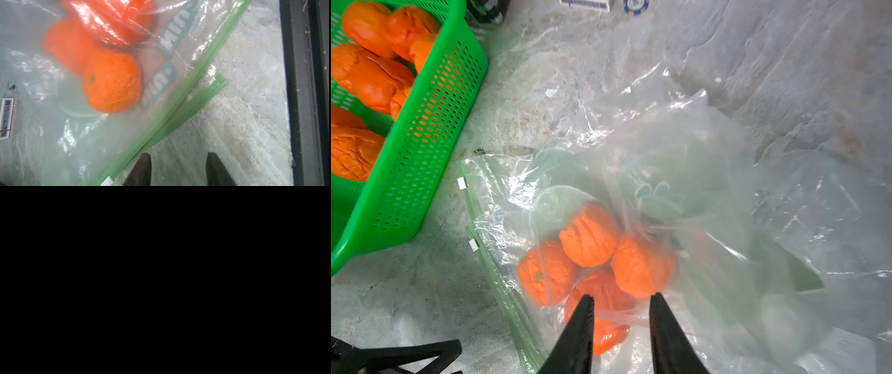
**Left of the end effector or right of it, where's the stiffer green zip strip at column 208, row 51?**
right

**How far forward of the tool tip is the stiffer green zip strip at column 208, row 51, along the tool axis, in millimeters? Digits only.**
80

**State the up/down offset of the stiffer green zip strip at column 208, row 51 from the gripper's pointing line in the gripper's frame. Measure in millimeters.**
41 up

